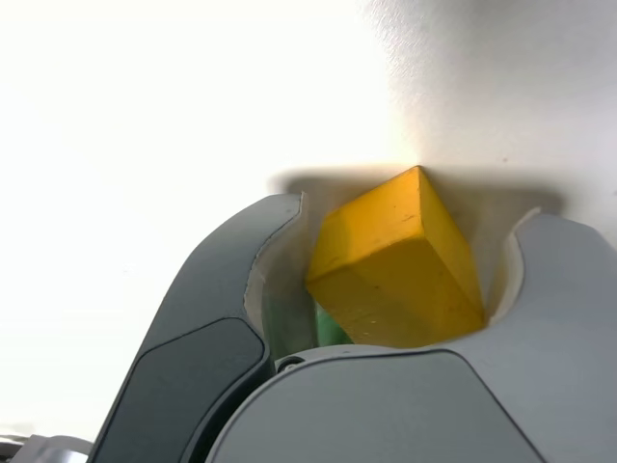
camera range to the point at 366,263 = 0.108 metres
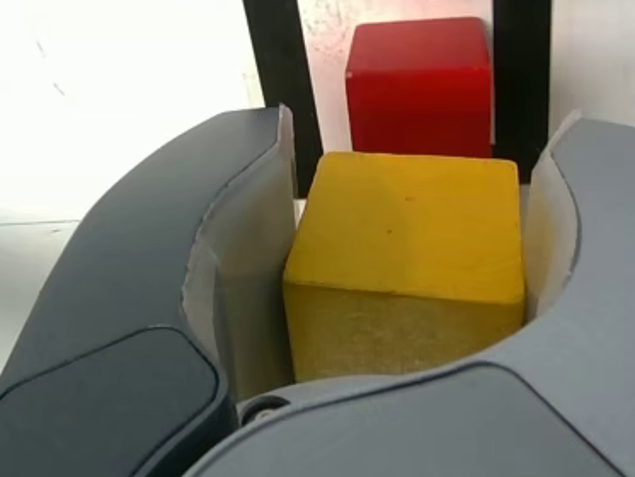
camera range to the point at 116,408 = 0.068 metres
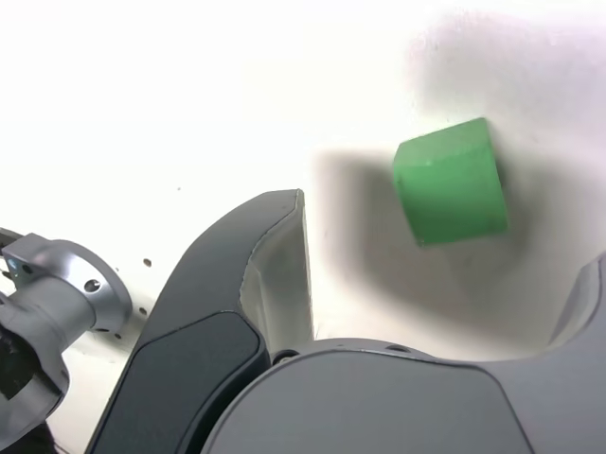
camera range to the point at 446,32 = 0.158 metres
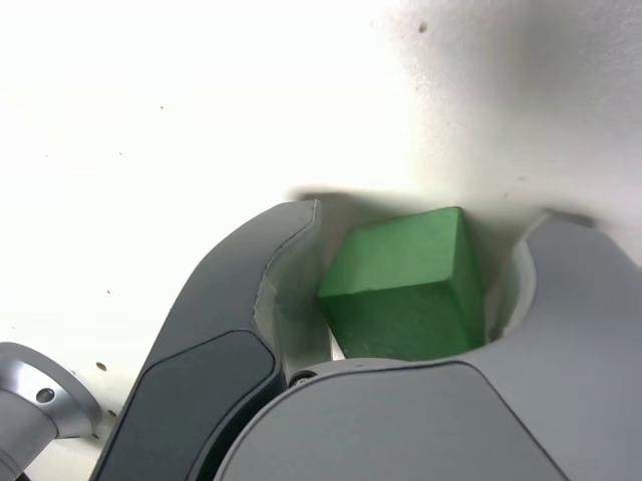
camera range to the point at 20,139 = 0.176 metres
